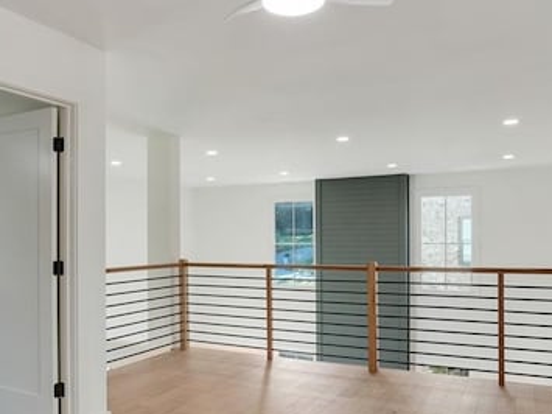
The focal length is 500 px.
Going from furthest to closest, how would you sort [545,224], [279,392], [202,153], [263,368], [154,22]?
[545,224], [202,153], [263,368], [279,392], [154,22]

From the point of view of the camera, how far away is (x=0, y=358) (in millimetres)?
3121

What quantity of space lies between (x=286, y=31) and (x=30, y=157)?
5.58 ft

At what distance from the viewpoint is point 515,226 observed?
7890 mm

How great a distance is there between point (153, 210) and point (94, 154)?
2343mm

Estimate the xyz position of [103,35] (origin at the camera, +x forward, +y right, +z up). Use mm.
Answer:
(2888, -986, 973)

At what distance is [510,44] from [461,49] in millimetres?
272

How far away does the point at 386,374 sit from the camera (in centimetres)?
447

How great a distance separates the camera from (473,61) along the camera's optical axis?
130 inches

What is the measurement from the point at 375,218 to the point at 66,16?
660 cm

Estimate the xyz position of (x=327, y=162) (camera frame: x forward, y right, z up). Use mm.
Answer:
(7368, 739, 630)

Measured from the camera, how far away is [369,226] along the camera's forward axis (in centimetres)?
853

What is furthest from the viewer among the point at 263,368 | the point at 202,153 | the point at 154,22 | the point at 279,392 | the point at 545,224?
the point at 545,224

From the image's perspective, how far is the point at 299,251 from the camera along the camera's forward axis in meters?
9.62

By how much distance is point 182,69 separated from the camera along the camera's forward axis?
3436mm

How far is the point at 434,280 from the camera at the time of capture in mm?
8343

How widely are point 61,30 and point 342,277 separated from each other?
6.54 m

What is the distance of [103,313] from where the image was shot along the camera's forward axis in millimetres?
3091

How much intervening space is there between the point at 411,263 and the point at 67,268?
21.4 feet

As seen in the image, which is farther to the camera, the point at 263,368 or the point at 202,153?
the point at 202,153

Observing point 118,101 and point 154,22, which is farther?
point 118,101

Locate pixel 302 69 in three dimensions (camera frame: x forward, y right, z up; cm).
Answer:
(348, 18, 93)

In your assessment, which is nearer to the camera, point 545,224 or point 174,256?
point 174,256
